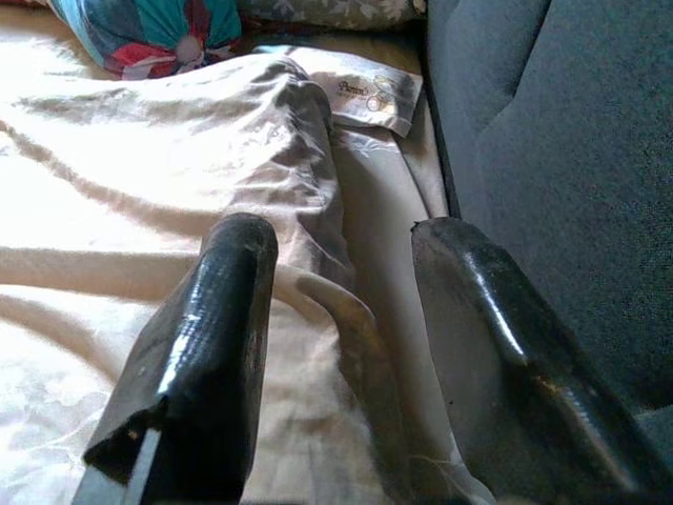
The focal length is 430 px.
**Question:** What's the depth to the point at 36,308?
**Answer:** Estimated at 0.273 metres.

**Question:** Is the point at 432,244 less than 0.19 metres away from where the picture was taken? Write 1 for yes and 0 for no.
**Answer:** 1

**Question:** Estimate how far from the lens the point at 41,412 is.
**Answer:** Close to 0.229 metres.

**Question:** Could you estimate how far the point at 385,380 is from the camera?
**Answer:** Roughly 0.285 metres from the viewpoint.

**Question:** Tell me the distance from the camera to the point at 375,440.
**Answer:** I'd say 0.233 metres.

**Question:** how far the point at 385,380 from the point at 595,89
**Answer:** It comes to 0.209 metres.

